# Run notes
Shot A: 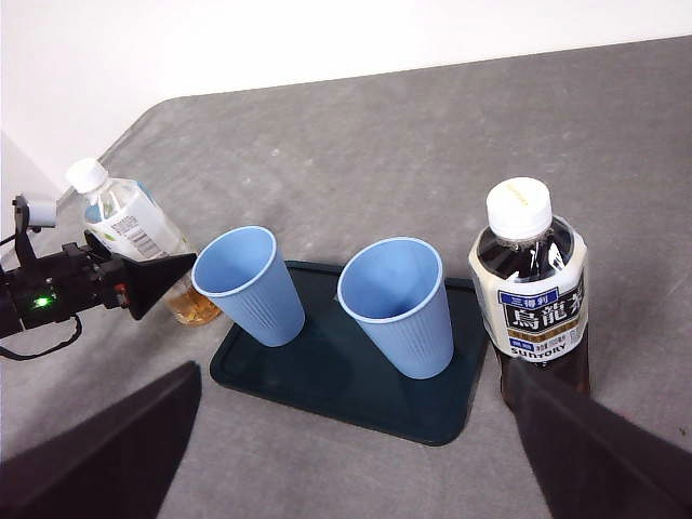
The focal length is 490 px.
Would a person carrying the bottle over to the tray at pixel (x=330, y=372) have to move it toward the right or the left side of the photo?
Left

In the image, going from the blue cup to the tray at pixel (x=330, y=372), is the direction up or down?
Down

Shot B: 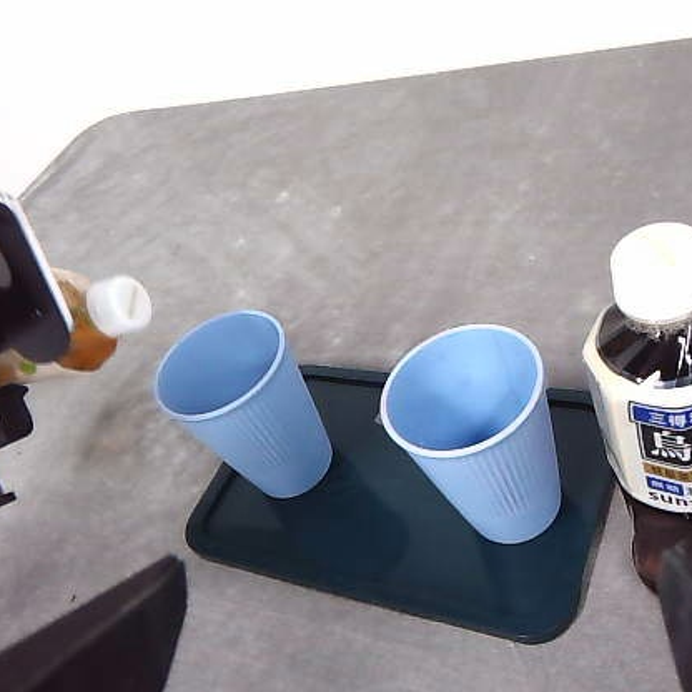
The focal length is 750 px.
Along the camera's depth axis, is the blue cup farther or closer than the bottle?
Farther

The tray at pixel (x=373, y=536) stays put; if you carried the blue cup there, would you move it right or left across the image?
Right

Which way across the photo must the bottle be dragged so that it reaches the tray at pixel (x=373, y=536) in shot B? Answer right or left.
Left

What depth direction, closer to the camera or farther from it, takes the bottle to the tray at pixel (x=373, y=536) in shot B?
Farther

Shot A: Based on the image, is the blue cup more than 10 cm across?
No

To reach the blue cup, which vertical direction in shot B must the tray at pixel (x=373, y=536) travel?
Up

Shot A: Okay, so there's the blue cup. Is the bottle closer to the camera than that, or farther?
Closer

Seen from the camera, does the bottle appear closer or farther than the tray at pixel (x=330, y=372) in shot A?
Closer

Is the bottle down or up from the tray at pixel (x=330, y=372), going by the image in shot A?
Up

